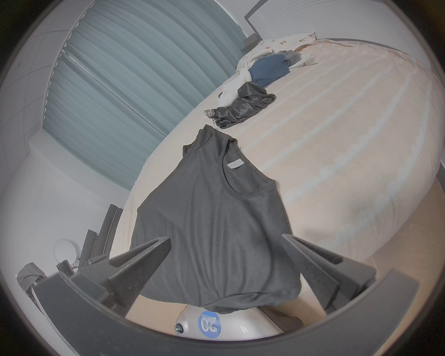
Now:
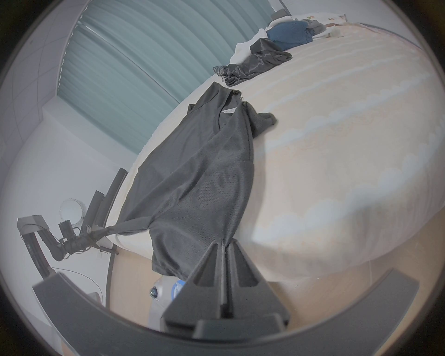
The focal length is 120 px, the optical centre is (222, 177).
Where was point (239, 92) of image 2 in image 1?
[235, 140]
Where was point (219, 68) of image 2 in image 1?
[209, 111]
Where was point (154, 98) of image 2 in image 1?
[139, 132]
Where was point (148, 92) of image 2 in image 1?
[134, 126]
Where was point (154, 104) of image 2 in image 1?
[140, 138]
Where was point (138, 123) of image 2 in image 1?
[126, 158]
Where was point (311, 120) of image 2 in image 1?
[306, 180]
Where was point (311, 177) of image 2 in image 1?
[311, 228]
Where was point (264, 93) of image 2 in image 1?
[261, 145]
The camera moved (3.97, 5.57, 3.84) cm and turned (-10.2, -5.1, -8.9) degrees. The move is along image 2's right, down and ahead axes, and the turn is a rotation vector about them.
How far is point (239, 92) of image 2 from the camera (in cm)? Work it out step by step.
Match in image 1: (235, 140)
Lens distortion: too large to triangulate
Depth: about 24.1 cm
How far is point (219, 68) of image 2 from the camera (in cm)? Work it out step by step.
Match in image 1: (209, 111)
Lens distortion: too large to triangulate
Depth: about 31.4 cm
